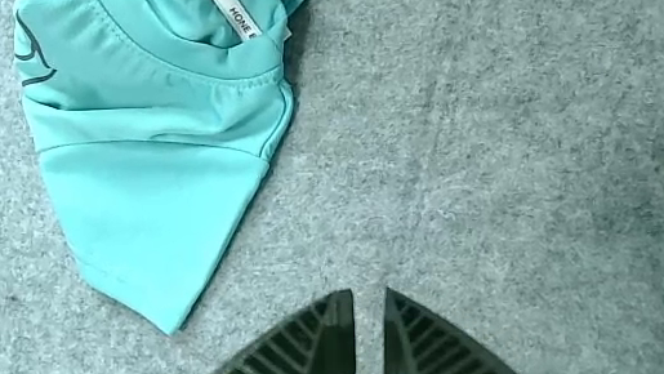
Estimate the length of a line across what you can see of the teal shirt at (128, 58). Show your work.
Physical span ≈ 13.8 cm
Opposite edges: (14, 10), (287, 125)
Span in pixels = sqrt((287 - 14)^2 + (125 - 10)^2) = 296 px
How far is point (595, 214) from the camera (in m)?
0.246
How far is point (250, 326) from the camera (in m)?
0.290
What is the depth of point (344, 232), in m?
0.280
